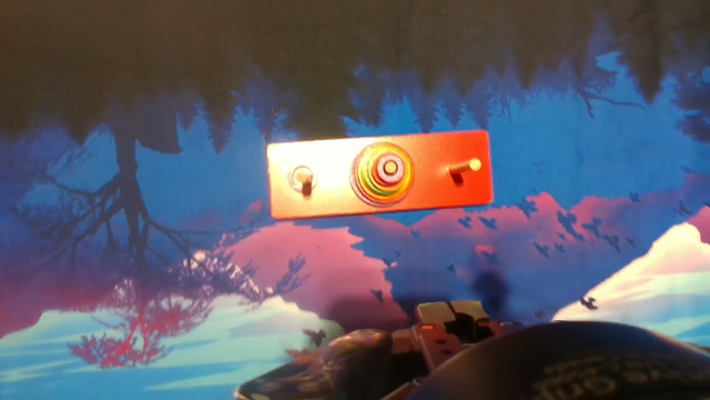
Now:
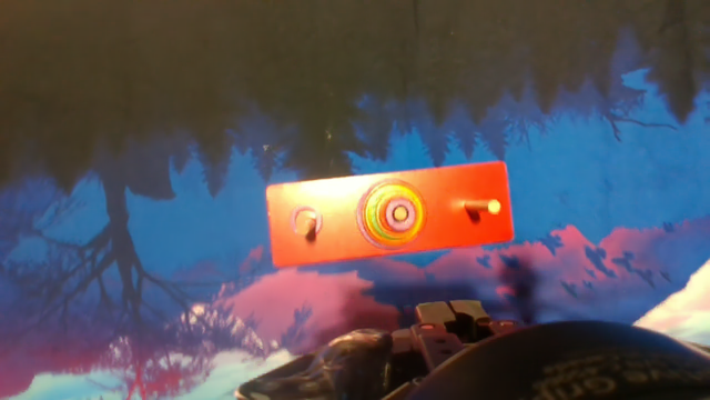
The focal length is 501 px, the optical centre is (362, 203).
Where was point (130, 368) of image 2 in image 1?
[133, 308]
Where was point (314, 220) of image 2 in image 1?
[310, 177]
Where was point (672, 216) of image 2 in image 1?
[638, 187]
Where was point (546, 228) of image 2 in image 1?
[522, 193]
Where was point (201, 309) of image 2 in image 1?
[202, 255]
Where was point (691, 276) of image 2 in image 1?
[654, 242]
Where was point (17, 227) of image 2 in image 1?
[31, 173]
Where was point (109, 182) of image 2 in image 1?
[120, 135]
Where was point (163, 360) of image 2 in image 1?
[165, 301]
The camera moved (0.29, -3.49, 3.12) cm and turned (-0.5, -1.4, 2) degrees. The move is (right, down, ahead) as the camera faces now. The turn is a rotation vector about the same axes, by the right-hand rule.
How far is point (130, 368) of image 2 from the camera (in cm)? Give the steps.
Same point in image 1: (133, 308)
Lens distortion: small
Without the rotation = (133, 308) rotated by (0.5, 1.4, -2) degrees = (152, 310)
Shift in y = 310 - 368 = -58 px
Pixels from centre = 310 - 203 = 107 px
Depth = (focal length × move down - pixels from centre × move ahead) / shift = (501 × (-3.49) - 107 × 3.12) / (-58) = (-1748.49 - 333.84) / (-58) = -2082.33 / (-58) = 35.9 cm
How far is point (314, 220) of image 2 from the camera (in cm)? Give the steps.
Same point in image 1: (310, 177)
Lens distortion: small
Without the rotation = (310, 177) rotated by (0.5, 1.4, -2) degrees = (321, 174)
Shift in y = 174 - 220 = -46 px
Pixels from centre = 174 - 203 = -29 px
Depth = (focal length × move down - pixels from centre × move ahead) / shift = (501 × (-3.49) - (-29) × 3.12) / (-46) = (-1748.49 - (-90.48)) / (-46) = -1658.01 / (-46) = 36.0 cm
